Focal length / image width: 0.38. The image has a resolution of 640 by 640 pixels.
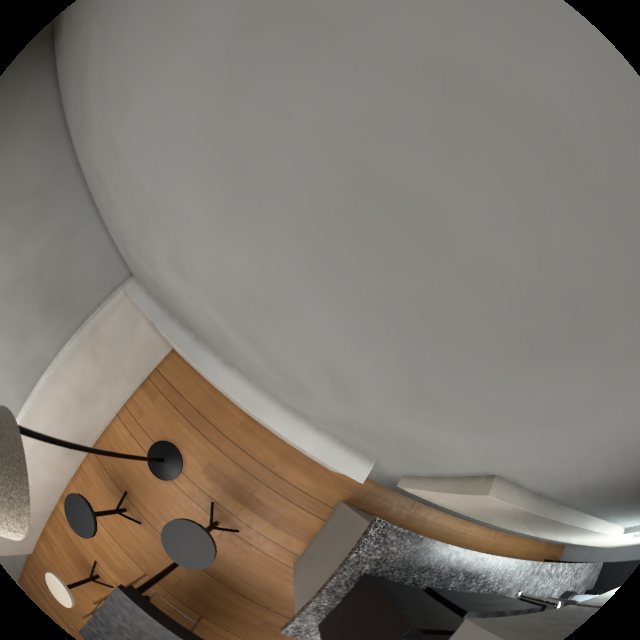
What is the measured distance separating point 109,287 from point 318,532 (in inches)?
92.88

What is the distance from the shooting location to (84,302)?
1.05 metres

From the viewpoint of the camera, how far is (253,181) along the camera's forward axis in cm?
23.3

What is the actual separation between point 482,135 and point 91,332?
6.529 ft

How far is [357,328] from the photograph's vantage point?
32.2cm

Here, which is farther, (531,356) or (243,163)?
(243,163)

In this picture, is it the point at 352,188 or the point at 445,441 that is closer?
the point at 352,188

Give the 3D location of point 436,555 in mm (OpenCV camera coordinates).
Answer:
(558, 1127, 666)

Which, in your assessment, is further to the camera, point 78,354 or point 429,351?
point 78,354

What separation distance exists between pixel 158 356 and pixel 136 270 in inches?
43.94

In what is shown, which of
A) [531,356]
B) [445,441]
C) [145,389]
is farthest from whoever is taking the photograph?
[145,389]

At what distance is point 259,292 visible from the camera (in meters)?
0.41

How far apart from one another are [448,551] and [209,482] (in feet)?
5.69

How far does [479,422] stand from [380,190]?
36.6 cm

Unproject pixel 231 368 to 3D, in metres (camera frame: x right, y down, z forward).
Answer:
(-0.430, 0.236, 1.109)

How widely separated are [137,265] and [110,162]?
72.8cm

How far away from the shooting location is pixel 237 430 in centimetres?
177.8

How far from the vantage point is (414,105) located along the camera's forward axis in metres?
0.11

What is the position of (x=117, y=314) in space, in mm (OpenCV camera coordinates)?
(-1457, -40, 1318)

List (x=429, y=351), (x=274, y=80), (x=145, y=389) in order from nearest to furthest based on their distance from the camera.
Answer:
(x=274, y=80) < (x=429, y=351) < (x=145, y=389)

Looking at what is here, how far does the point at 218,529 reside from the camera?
1.19 m

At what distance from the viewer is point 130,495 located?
125.0 cm

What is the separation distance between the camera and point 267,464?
1.66 m
